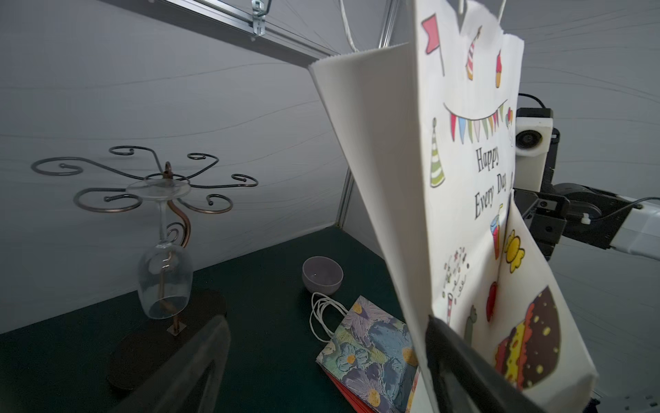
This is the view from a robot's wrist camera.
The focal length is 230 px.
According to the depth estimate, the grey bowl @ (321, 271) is 670mm from the camera.
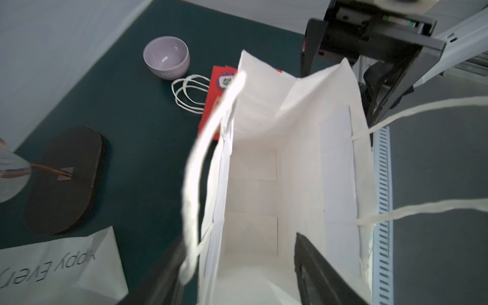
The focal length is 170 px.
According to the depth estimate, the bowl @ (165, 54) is 477mm from the camera.
